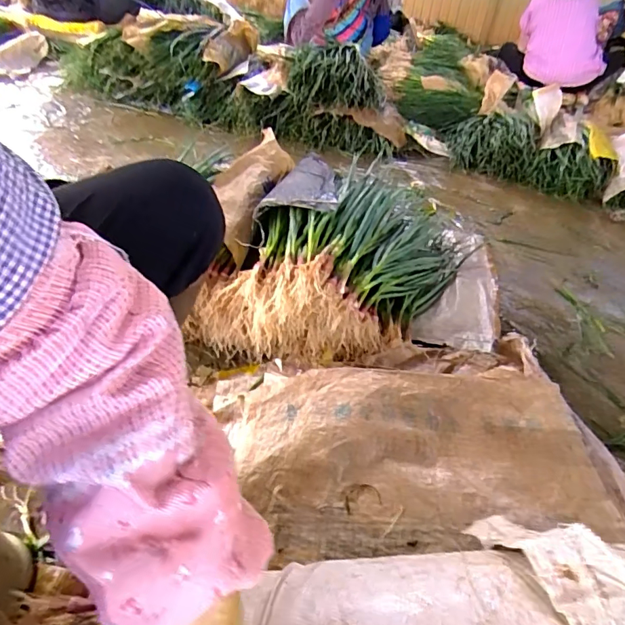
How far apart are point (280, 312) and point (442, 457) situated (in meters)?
0.35

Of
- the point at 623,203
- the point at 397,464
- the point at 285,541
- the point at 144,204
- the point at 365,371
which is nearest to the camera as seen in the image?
the point at 144,204

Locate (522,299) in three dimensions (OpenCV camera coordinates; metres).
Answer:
(0.526, -0.035, 1.149)

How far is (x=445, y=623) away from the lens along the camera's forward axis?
35.8 centimetres

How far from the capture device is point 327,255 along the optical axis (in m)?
0.88

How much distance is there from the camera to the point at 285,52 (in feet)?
6.19

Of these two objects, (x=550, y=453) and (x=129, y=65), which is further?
(x=129, y=65)

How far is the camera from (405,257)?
39.25 inches

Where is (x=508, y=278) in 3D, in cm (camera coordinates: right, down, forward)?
(52.1, -9.1, 121.7)

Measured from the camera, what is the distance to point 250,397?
0.76 meters

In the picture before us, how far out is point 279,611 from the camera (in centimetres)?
38.9

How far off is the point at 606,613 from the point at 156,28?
7.159 ft

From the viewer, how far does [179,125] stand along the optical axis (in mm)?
1878

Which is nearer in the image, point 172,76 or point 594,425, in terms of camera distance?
point 594,425

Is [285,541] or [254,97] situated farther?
[254,97]

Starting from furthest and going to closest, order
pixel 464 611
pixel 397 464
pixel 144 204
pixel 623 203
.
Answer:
1. pixel 623 203
2. pixel 397 464
3. pixel 144 204
4. pixel 464 611

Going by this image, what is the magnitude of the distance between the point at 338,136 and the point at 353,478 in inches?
59.25

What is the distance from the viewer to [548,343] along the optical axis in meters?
1.02

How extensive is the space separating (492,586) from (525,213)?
1.48m

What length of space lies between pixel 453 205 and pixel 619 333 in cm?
71.6

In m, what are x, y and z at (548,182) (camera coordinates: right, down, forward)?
(0.937, -0.520, 1.781)

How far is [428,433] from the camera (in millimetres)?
729

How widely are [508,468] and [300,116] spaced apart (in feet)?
5.06
